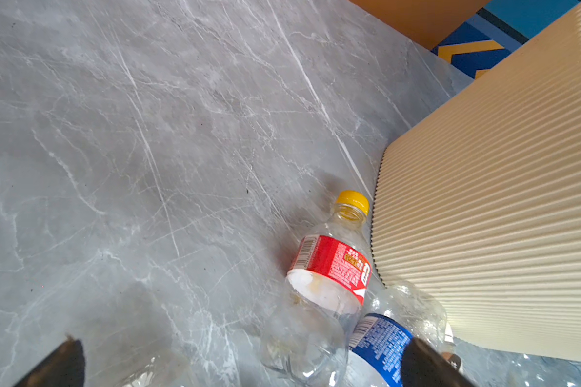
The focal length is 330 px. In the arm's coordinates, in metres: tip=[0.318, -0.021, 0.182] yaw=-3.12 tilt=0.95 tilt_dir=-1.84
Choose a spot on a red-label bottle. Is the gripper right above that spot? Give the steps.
Red-label bottle: pixel (328, 269)
Where the gripper would land: (152, 345)
Gap right in the picture ≈ 0.117 m
Gap up in the picture ≈ 0.047 m
Picture right, in the arm's axes = (cos(yaw), sin(yaw)) = (cos(-3.12), sin(-3.12)) = (-1.000, -0.022)
Picture up, in the arm's axes = (-sin(yaw), cos(yaw)) = (0.022, -1.000)
Move = gap right × picture right + gap up × picture up = 0.117 × (-1.000, -0.022) + 0.047 × (0.022, -1.000) = (-0.116, -0.050) m
Target = tip + move = (0.318, -0.021) + (-0.116, -0.050) = (0.202, -0.071) m
Distance to move = √((-0.116)² + (-0.050)²) = 0.126 m
Lined up (within 0.02 m)? 0.126 ≥ 0.02, so no
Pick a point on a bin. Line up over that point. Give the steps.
Bin: pixel (547, 189)
Where the gripper would land: (152, 345)
Gap right in the picture ≈ 0.203 m
Gap up in the picture ≈ 0.081 m
Picture right, in the arm's axes = (cos(yaw), sin(yaw)) = (cos(-3.12), sin(-3.12)) = (-1.000, -0.022)
Picture up, in the arm's axes = (-sin(yaw), cos(yaw)) = (0.022, -1.000)
Move = gap right × picture right + gap up × picture up = 0.203 × (-1.000, -0.022) + 0.081 × (0.022, -1.000) = (-0.201, -0.085) m
Target = tip + move = (0.318, -0.021) + (-0.201, -0.085) = (0.117, -0.106) m
Distance to move = √((-0.201)² + (-0.085)²) = 0.218 m
Lined up already (within 0.02 m)? 0.218 ≥ 0.02, so no
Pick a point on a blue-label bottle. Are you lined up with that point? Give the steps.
Blue-label bottle: pixel (378, 346)
Where the gripper would land: (152, 345)
Gap right in the picture ≈ 0.164 m
Gap up in the picture ≈ -0.003 m
Picture right, in the arm's axes = (cos(yaw), sin(yaw)) = (cos(-3.12), sin(-3.12)) = (-1.000, -0.022)
Picture up, in the arm's axes = (-sin(yaw), cos(yaw)) = (0.022, -1.000)
Move = gap right × picture right + gap up × picture up = 0.164 × (-1.000, -0.022) + (-0.003) × (0.022, -1.000) = (-0.164, -0.001) m
Target = tip + move = (0.318, -0.021) + (-0.164, -0.001) = (0.154, -0.022) m
Distance to move = √((-0.164)² + (-0.001)²) = 0.164 m
Lined up (within 0.02 m)? 0.164 ≥ 0.02, so no
